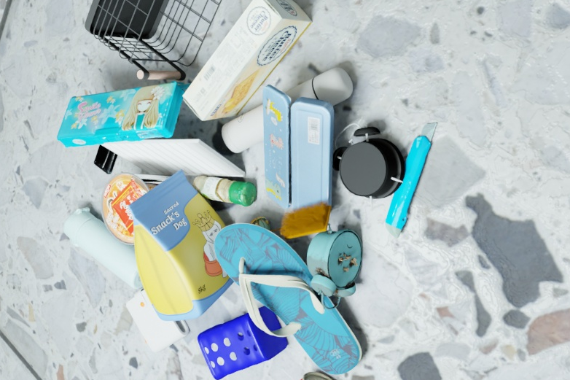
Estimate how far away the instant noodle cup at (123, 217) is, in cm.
117.5
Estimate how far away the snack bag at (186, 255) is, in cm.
109.6
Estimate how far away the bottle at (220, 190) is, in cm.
113.0
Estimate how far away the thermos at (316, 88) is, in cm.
103.7
